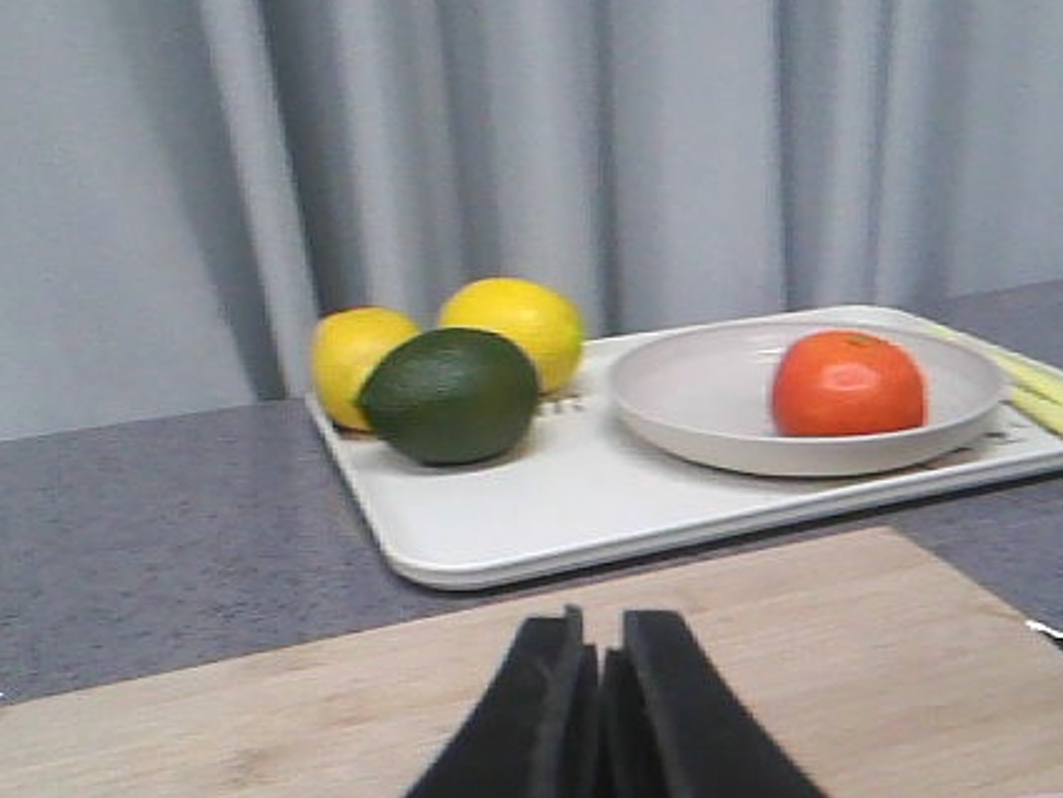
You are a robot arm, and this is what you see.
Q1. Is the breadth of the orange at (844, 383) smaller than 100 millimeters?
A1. Yes.

